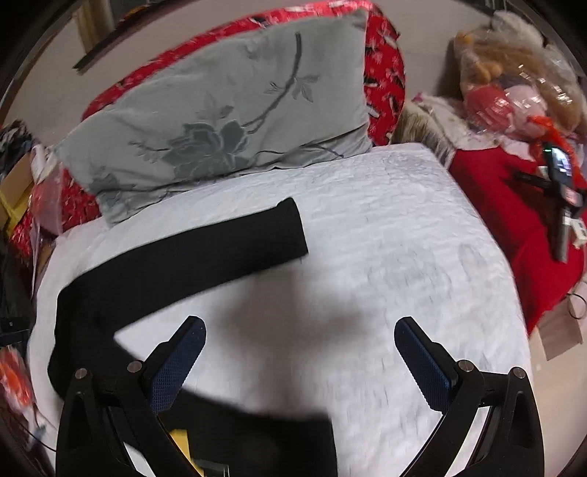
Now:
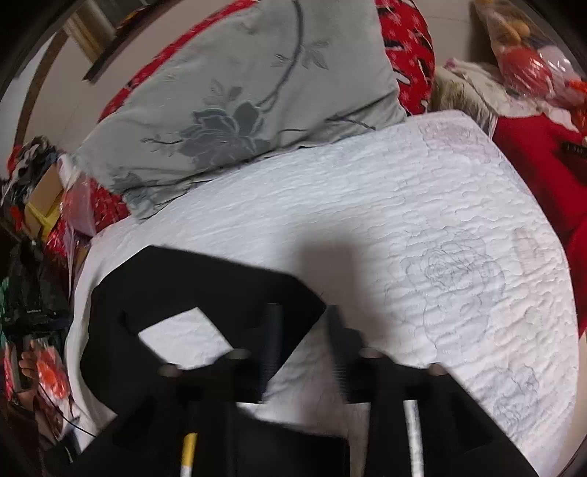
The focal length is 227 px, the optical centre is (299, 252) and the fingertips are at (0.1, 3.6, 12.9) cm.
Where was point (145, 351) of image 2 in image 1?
[120, 352]
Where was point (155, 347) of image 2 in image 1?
[133, 348]
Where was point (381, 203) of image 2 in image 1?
[346, 222]
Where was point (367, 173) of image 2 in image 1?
[335, 195]
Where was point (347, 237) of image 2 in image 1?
[316, 249]
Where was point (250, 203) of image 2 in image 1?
[228, 215]
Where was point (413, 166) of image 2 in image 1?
[375, 191]
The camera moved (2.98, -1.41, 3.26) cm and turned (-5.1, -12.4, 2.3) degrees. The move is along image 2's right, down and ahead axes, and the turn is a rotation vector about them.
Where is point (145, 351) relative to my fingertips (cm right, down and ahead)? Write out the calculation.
Match in image 1: (120, 352)
Lens distortion: too large to triangulate
Estimated depth ≈ 23.4 cm
Right of the camera ≈ -21.0 cm
Down from the camera ≈ 13.5 cm
Offset = (right, down, depth) - fingertips = (-21.0, 13.5, 23.4) - (0.1, 3.6, 12.9) = (-21.1, 9.9, 10.5) cm
Between the fingers? no
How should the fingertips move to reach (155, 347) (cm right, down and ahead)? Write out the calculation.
Match in image 1: (133, 348)
Lens distortion: too large to triangulate
Estimated depth ≈ 24.3 cm
Right of the camera ≈ -19.6 cm
Down from the camera ≈ 13.0 cm
Offset = (right, down, depth) - fingertips = (-19.6, 13.0, 24.3) - (0.1, 3.6, 12.9) = (-19.7, 9.4, 11.4) cm
Between the fingers? no
